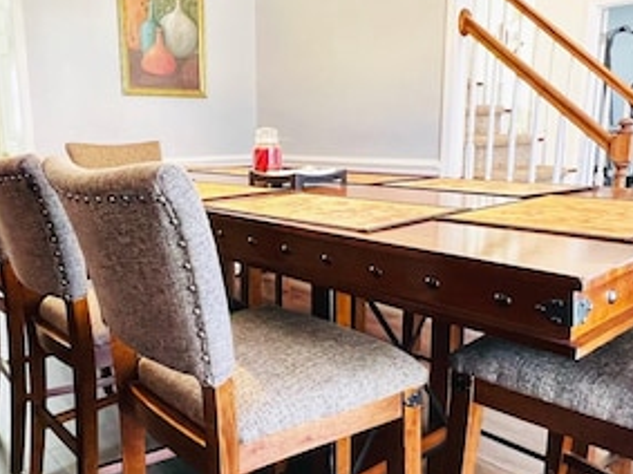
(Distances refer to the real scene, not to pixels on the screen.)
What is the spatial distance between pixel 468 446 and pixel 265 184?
104 centimetres

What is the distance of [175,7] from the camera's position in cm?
386

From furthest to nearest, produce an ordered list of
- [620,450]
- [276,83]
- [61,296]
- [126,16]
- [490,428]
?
1. [276,83]
2. [126,16]
3. [490,428]
4. [61,296]
5. [620,450]

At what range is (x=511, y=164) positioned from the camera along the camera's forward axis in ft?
10.7

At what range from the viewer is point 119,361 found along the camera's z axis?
1183mm

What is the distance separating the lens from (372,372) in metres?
1.14

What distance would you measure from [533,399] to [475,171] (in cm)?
263

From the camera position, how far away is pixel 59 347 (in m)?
1.53

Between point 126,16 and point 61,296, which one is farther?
point 126,16

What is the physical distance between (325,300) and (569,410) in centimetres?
81

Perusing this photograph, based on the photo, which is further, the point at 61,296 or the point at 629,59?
the point at 629,59

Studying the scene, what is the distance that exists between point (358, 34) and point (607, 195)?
2.34 meters

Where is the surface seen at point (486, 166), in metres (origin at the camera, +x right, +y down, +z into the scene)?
(0.99, -0.41, 3.58)

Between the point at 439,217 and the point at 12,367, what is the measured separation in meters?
1.33

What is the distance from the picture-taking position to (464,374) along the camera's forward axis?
1236mm

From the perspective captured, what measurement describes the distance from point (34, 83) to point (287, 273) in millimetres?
2697

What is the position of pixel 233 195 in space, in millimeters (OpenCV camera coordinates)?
(-253, -120, 1709)

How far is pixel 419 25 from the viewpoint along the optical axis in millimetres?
3348

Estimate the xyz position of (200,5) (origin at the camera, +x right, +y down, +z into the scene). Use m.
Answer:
(-0.82, -1.59, 4.00)

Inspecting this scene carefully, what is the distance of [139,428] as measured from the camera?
122 centimetres

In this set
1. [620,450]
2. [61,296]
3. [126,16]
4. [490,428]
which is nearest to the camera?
[620,450]

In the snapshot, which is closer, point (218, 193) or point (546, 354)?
point (546, 354)

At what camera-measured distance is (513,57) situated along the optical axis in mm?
2981
